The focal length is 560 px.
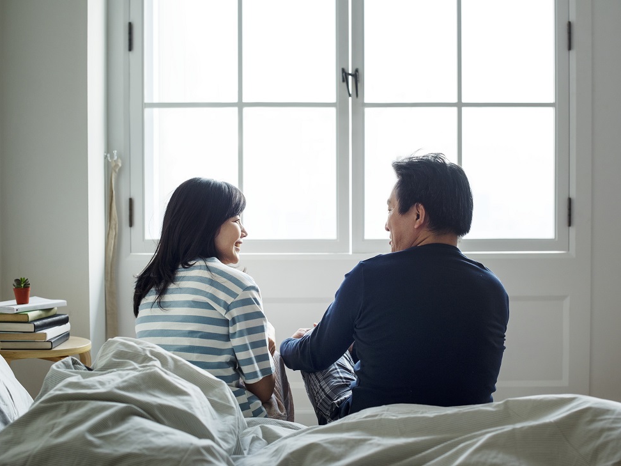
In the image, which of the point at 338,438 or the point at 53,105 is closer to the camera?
the point at 338,438

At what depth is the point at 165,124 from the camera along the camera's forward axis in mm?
2683

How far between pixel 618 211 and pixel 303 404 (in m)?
1.76

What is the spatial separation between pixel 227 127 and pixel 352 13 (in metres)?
0.81

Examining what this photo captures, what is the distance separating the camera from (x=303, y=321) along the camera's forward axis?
8.61 ft

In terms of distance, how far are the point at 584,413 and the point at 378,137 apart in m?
2.00

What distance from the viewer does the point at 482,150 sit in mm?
2753

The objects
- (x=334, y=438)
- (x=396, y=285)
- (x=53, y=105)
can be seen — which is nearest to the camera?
(x=334, y=438)

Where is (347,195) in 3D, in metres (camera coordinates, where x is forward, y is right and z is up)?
(2.70, 0.18, 0.18)

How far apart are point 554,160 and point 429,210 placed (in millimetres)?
1586

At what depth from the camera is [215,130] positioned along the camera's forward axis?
2677 mm

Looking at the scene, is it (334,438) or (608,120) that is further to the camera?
(608,120)

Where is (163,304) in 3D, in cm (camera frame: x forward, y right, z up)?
(148, -39, -19)

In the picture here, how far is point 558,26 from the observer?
2.73 meters

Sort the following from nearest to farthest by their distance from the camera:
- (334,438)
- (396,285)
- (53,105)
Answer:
1. (334,438)
2. (396,285)
3. (53,105)

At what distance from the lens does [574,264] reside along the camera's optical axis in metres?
2.70

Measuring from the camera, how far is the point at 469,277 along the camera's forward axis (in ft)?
4.40

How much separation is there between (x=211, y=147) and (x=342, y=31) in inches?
32.8

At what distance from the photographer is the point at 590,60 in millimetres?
2705

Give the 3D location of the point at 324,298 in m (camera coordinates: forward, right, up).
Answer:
(2.62, 0.07, -0.30)

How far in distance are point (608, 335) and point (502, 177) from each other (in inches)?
35.8

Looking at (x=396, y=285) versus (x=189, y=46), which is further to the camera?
(x=189, y=46)

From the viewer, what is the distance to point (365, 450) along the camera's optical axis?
850 millimetres
